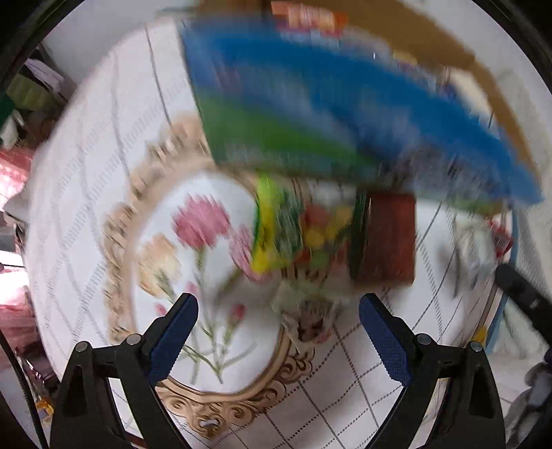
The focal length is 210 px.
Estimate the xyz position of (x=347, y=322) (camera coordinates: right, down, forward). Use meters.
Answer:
(0.059, 0.075, 0.162)

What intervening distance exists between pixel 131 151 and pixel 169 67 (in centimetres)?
10.8

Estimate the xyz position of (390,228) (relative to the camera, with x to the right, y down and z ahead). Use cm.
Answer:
(9.2, -0.4, 15.6)

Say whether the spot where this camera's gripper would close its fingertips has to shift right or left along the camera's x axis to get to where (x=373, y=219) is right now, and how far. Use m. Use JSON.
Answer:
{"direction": "right", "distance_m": 0.076}

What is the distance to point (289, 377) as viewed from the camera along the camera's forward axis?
157 mm

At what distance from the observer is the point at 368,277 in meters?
0.156

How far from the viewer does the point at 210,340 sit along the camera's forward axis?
0.151 m

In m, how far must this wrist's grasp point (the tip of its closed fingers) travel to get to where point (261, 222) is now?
0.051

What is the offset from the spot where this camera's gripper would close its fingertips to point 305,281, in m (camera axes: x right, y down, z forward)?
(0.022, 0.002, 0.029)

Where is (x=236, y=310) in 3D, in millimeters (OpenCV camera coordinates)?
(-32, 59, 155)

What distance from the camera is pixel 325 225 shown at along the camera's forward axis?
0.523ft

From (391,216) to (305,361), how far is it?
0.143 m

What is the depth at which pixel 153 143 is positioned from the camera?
147 millimetres

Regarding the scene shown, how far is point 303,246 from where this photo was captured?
158 millimetres

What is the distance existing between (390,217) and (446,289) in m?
0.110

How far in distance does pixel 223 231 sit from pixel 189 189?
42 millimetres

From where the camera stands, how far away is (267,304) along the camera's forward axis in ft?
0.518

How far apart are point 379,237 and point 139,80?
0.290 metres

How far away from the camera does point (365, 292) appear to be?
16.1 centimetres

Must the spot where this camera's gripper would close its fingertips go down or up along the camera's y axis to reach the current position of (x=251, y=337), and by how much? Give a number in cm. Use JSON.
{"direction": "down", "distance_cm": 4.8}

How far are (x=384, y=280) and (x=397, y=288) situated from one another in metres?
0.019

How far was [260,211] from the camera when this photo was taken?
0.155 m
